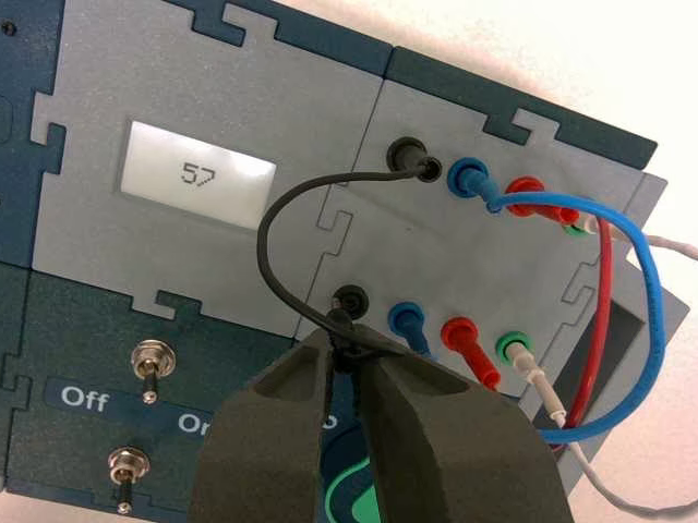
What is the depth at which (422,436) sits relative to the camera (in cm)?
7.9

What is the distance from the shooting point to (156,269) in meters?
0.164

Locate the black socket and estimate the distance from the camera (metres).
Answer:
[351, 302], 0.174 metres

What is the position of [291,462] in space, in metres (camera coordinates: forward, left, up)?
(0.070, 0.009, -0.030)

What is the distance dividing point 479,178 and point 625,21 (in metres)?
0.074

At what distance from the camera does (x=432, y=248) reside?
0.172 meters

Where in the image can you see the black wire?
[263,242]

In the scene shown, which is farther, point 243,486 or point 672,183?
point 672,183

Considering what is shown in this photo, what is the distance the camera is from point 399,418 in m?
0.092

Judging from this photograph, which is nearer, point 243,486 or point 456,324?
point 243,486

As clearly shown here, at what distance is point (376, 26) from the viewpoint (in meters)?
0.153

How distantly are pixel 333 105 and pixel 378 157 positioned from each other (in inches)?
0.91

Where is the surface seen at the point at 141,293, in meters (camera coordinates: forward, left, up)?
(0.166, 0.077, -0.012)

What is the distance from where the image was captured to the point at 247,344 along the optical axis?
0.584 feet

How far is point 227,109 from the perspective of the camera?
0.485ft

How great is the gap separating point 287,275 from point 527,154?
94mm

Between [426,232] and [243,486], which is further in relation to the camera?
[426,232]

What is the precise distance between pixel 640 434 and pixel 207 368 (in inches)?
7.77

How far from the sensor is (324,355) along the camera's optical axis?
0.110 metres
